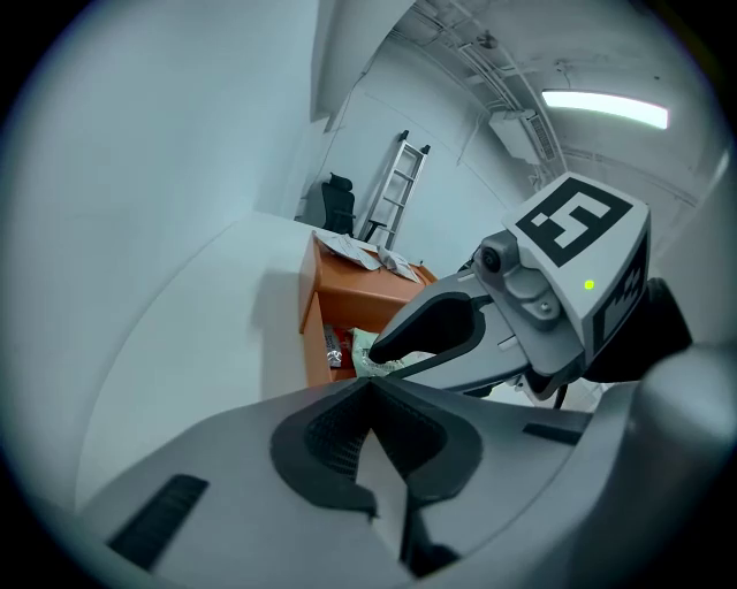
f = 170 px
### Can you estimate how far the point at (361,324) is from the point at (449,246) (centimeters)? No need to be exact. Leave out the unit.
333

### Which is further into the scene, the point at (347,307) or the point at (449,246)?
point at (449,246)

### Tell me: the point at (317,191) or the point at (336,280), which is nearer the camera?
point at (336,280)

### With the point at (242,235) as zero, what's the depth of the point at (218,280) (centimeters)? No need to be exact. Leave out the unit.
-13

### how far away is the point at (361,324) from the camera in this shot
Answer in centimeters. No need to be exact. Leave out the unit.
24

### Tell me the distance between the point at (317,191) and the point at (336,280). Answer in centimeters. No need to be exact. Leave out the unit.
220

